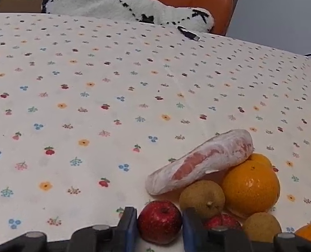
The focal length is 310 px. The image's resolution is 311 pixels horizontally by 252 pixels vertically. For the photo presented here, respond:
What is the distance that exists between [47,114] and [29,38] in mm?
164

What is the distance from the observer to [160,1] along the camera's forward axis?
0.89m

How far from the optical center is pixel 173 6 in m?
0.88

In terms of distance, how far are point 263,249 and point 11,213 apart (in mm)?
132

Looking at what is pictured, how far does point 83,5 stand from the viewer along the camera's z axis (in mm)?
749

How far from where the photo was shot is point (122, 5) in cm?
77.3

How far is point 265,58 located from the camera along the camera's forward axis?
19.47 inches

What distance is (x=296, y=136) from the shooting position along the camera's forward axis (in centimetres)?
29.9

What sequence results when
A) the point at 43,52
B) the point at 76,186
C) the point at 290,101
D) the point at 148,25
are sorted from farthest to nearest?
the point at 148,25, the point at 290,101, the point at 43,52, the point at 76,186

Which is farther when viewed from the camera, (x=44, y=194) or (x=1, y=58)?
(x=1, y=58)

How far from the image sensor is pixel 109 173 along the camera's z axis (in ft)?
0.65

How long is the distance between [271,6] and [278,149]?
141.7 centimetres

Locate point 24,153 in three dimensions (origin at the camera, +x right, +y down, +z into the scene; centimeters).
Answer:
(-8.9, 1.8, 19.3)

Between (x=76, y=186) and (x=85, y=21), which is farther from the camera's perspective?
(x=85, y=21)

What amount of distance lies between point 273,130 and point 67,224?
8.78 inches

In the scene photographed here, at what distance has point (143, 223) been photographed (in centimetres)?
15.4

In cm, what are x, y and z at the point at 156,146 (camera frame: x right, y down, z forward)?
(0.1, 1.6, 23.2)

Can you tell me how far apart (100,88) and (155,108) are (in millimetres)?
56

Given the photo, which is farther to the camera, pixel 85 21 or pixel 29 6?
pixel 29 6

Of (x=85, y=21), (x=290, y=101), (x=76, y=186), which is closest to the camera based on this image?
(x=76, y=186)

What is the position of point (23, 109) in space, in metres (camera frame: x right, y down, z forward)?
(-0.107, -0.015, 0.231)

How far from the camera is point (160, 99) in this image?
0.957ft

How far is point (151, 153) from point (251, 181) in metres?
0.08
